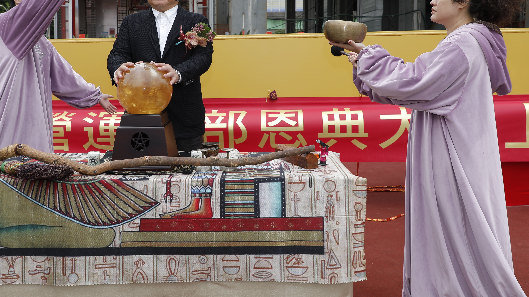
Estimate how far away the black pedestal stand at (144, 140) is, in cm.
189.3
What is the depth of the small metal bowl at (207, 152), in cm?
212.9
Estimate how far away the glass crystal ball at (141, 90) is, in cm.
191.0
